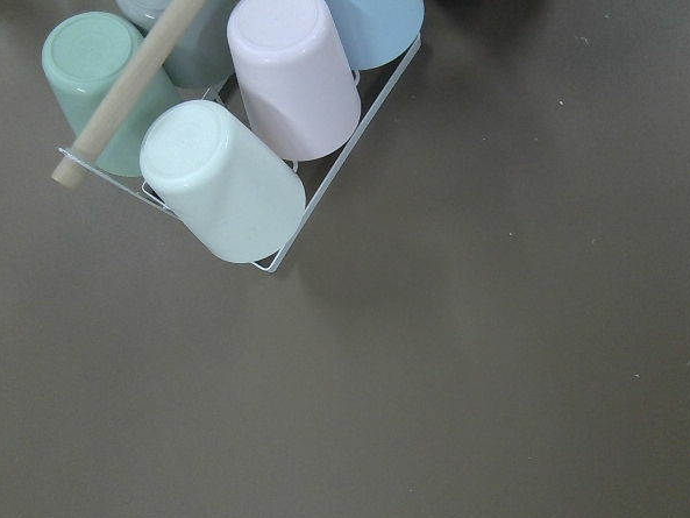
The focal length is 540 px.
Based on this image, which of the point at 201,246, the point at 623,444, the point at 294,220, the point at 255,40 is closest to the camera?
the point at 255,40

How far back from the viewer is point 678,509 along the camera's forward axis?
365 millimetres

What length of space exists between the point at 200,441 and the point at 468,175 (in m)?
0.29

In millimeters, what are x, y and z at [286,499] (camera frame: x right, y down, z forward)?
(-44, 181, 406)

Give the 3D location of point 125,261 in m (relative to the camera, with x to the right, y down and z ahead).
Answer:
(-0.184, 0.002, 0.455)

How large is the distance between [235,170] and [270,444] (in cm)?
22.5

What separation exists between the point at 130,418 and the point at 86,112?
245 mm

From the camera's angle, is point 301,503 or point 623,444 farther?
point 301,503

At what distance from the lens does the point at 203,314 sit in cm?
43.8

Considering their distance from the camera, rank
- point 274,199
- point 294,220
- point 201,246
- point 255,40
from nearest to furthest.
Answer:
point 255,40
point 274,199
point 294,220
point 201,246

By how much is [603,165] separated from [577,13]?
127 millimetres

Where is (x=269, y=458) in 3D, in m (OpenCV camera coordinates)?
(-0.058, 0.152, 0.412)

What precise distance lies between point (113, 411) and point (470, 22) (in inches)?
16.83

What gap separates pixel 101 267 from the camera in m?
0.46

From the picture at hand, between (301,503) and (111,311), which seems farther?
(111,311)

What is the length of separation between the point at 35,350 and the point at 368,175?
0.31m

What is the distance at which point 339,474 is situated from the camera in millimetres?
403

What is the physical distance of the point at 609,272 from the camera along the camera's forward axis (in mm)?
396

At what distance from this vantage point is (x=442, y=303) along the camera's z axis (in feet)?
1.35

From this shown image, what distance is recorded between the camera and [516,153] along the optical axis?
42.0 cm

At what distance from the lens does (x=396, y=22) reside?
0.34 meters

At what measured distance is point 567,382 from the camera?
388 millimetres

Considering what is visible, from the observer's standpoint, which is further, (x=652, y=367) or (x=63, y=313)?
(x=63, y=313)
